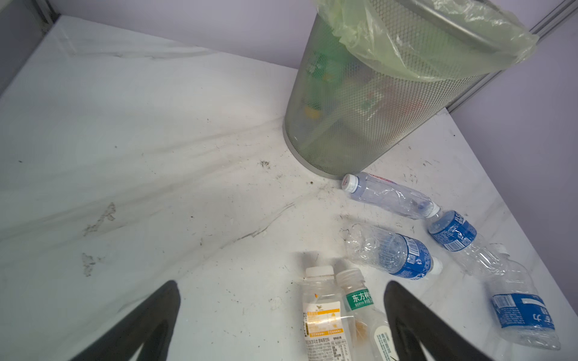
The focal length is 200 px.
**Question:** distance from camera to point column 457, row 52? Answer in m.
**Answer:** 0.189 metres

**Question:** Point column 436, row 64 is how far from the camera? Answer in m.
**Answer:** 0.201 metres

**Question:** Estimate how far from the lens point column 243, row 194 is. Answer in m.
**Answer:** 0.352 metres

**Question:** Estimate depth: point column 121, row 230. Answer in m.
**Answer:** 0.276 metres

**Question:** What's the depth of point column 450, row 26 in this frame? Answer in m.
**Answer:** 0.174 metres

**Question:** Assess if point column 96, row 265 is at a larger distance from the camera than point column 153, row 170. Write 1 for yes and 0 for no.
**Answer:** 0

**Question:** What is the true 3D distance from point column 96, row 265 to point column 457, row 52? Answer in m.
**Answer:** 0.452 metres

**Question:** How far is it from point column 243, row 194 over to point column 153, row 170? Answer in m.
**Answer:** 0.146 metres

